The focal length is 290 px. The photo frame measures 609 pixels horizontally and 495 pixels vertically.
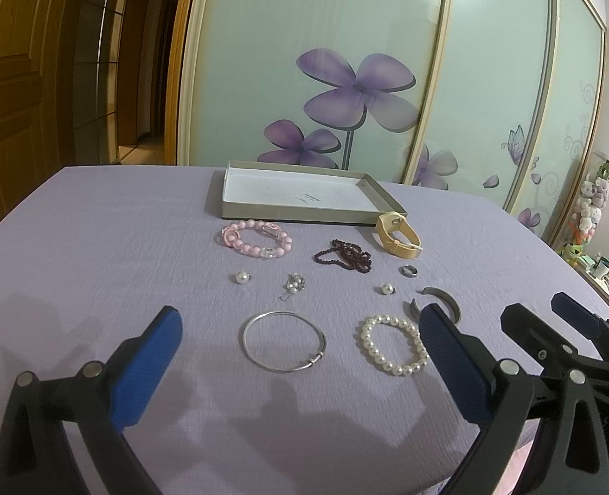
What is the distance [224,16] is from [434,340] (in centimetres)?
91.9

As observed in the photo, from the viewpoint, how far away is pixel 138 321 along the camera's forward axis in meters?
0.223

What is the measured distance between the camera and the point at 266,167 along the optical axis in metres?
0.553

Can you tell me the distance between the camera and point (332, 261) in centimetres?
35.0

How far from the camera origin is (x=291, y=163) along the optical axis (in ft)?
3.074

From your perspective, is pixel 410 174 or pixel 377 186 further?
pixel 410 174

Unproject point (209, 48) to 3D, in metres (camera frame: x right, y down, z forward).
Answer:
(-0.283, -0.587, 0.659)

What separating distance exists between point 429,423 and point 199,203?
416 millimetres

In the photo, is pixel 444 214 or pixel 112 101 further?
pixel 112 101

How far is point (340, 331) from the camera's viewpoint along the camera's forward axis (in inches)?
10.31

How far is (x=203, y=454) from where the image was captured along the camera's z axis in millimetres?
144

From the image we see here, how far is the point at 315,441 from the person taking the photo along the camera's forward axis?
168 millimetres

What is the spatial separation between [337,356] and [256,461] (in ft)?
0.384

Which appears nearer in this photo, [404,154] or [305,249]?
[305,249]

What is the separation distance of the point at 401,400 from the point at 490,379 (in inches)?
6.63

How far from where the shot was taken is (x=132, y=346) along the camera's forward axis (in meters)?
0.078

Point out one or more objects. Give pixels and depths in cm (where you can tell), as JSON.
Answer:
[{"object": "lilac tablecloth", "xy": [71, 251], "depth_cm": 26.9}, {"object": "white pearl bracelet", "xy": [391, 344]}, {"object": "silver bangle", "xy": [283, 340]}, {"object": "wooden door", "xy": [2, 89]}, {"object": "cream watch", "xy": [398, 234]}, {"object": "pink bead bracelet", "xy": [253, 240]}]

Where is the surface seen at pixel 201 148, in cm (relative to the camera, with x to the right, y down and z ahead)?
(-33.4, -31.8, 83.9)
